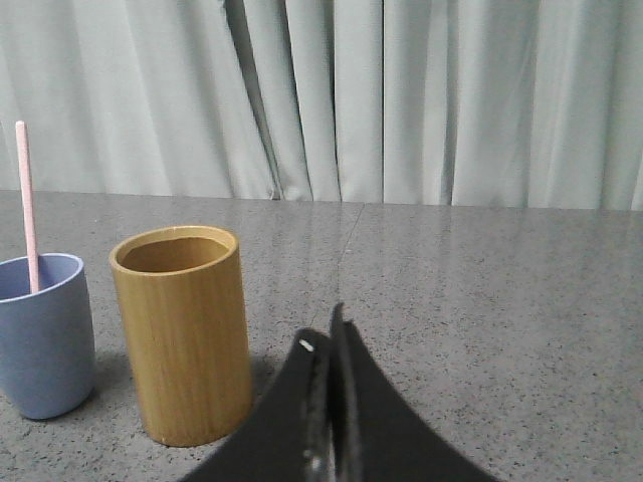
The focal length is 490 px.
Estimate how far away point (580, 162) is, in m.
0.727
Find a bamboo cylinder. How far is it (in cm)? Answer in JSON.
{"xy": [186, 332], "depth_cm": 30.5}
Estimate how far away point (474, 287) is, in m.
0.532
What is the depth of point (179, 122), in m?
0.838
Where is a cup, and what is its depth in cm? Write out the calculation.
Position in the image: (42, 336)
Edges: (47, 253), (47, 418)
Size in pixels = 418 - 253 = 165 px
Real size ≈ 12.2 cm
Distance = focal length * real size / size in pixels = 490 * 12.2 / 165 = 36.2 cm
